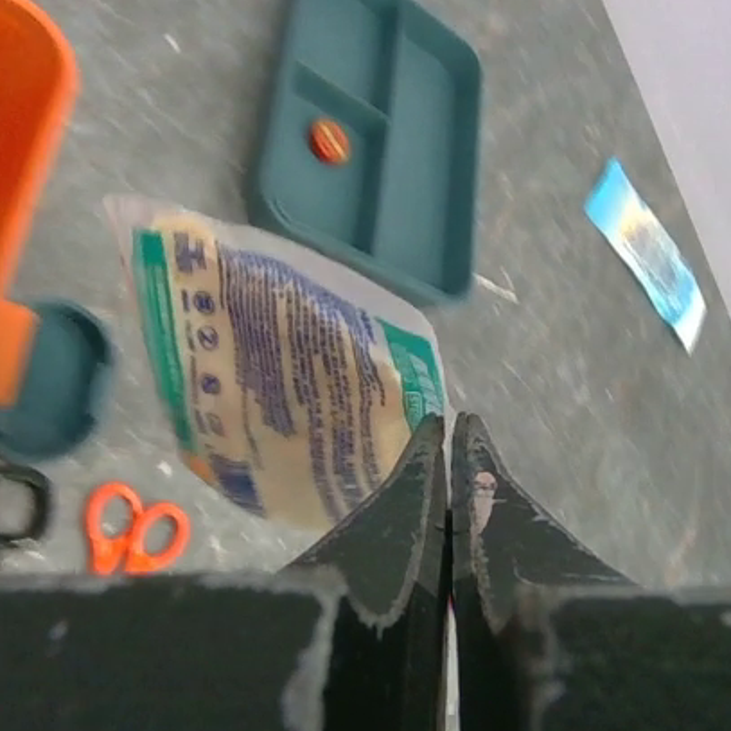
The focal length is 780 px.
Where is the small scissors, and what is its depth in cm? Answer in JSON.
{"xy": [123, 546], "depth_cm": 33.0}
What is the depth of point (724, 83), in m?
0.805
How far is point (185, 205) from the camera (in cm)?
39.7
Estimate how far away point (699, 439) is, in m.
0.723
